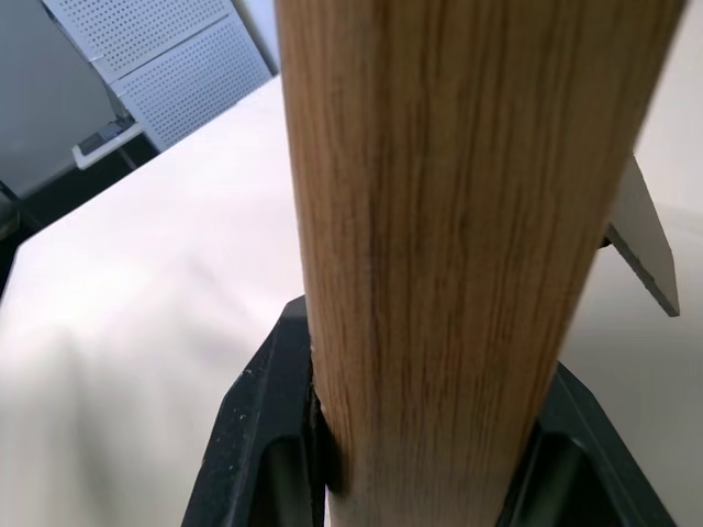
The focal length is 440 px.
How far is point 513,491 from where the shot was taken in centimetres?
6.3

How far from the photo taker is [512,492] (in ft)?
0.21

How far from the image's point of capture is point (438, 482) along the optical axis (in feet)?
0.20

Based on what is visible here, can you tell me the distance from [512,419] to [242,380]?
0.04 meters

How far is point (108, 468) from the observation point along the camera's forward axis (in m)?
0.21

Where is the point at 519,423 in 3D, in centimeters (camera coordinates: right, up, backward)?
(2.3, -2.1, -5.7)

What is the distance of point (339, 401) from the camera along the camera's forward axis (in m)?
0.06

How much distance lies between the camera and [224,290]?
11.38 inches

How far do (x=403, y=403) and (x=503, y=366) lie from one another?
0.52 inches

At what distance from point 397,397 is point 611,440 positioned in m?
0.03

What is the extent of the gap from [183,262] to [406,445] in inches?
12.59

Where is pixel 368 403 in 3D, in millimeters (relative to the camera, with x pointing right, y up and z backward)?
(3, -18, -54)

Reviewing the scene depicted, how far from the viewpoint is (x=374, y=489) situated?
0.203ft

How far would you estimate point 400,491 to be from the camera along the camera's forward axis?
2.45 inches

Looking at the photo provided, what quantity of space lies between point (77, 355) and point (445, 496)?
0.32 meters

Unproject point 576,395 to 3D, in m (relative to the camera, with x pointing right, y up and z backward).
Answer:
(0.033, -0.019, -0.062)

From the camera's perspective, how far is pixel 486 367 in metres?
0.05
